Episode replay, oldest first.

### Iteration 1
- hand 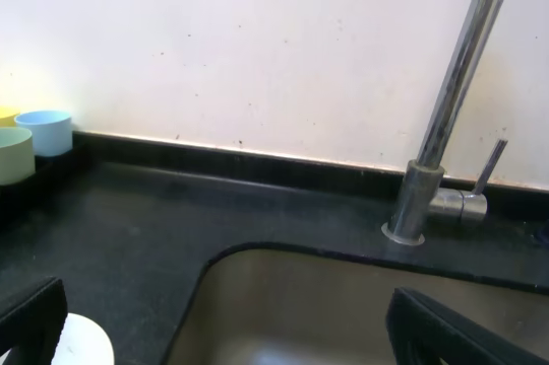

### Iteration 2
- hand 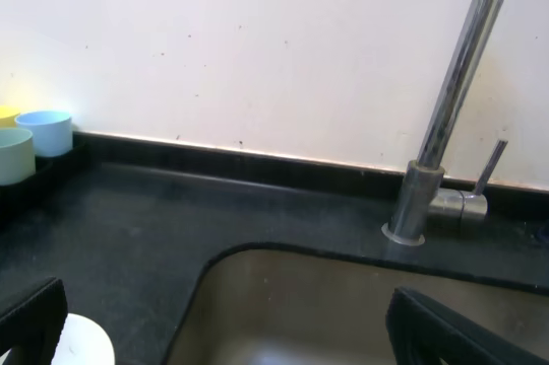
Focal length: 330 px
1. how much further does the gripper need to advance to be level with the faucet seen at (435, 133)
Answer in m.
Roughly 0.253m
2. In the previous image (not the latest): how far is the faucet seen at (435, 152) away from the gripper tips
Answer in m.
Roughly 0.327m
